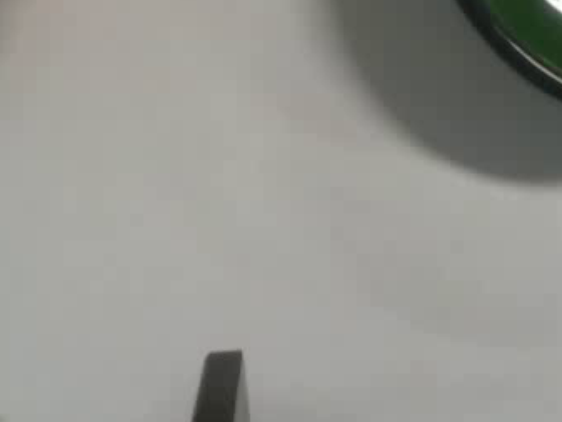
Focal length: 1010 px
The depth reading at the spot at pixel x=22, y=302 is 0.361 m.
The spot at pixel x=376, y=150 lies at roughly 0.374 m from the camera.
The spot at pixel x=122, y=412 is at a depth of 0.363 m.
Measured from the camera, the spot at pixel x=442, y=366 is 0.374 m away.
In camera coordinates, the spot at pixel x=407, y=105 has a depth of 0.376 m.
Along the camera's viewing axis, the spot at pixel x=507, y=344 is 0.377 m out.
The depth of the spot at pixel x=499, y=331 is 0.377 m.
